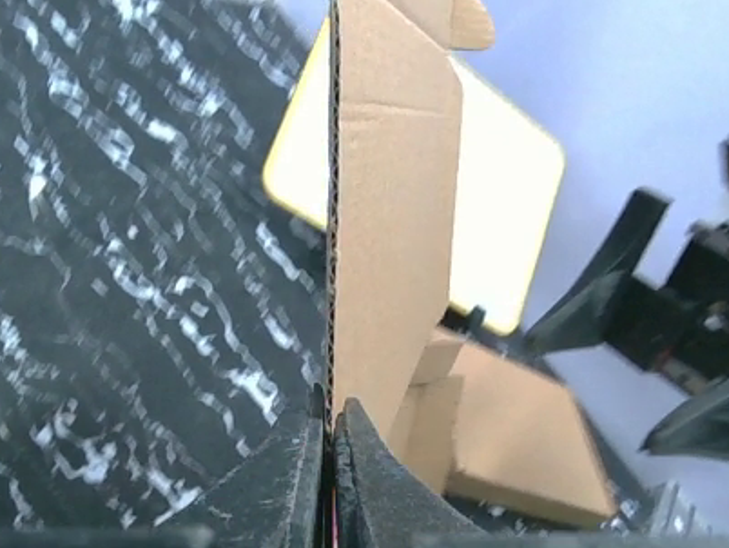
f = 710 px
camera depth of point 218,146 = 597 mm.
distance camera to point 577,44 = 755 mm.
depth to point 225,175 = 581 mm.
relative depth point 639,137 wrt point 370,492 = 648 mm.
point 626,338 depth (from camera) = 448 mm.
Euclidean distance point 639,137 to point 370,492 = 724 mm.
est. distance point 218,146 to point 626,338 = 354 mm.
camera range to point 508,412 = 592 mm.
